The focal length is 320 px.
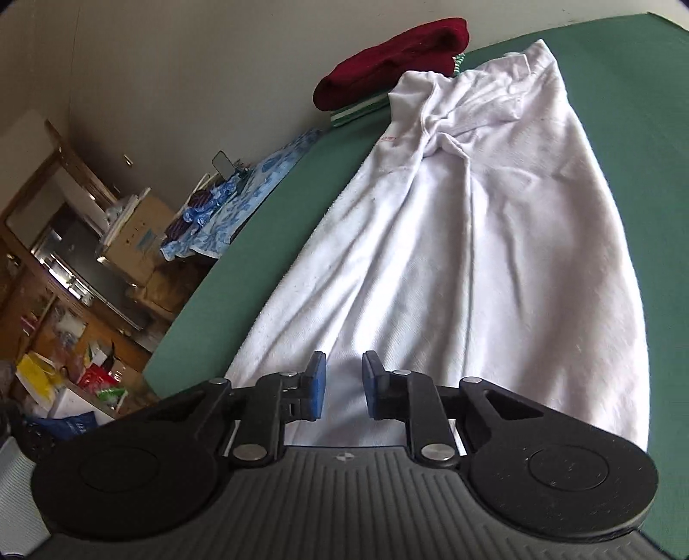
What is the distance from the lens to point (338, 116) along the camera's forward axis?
54.4cm

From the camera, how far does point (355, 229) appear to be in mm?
243

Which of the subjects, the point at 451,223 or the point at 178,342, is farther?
the point at 178,342

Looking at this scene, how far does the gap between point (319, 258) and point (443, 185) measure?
11.3 centimetres

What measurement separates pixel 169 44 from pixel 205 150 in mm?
475

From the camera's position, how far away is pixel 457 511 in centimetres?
4.0

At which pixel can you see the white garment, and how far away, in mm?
[465,241], 181 mm

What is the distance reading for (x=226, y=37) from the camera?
639 mm

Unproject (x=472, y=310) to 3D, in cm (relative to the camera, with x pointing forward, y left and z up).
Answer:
(15.3, -6.2, -1.2)

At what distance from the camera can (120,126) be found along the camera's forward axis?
113.5 cm

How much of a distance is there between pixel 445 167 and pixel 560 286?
154 mm

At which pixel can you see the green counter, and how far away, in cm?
(275,241), 41.4 cm

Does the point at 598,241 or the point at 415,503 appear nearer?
the point at 415,503

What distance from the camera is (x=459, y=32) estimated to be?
37.1 cm

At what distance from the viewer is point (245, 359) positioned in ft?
0.639

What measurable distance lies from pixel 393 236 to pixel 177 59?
1078 mm

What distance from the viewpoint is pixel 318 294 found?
20.3cm

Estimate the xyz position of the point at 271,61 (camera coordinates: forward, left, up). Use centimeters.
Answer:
(68.5, 21.1, 60.9)

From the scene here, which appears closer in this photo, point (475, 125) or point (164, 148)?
point (475, 125)
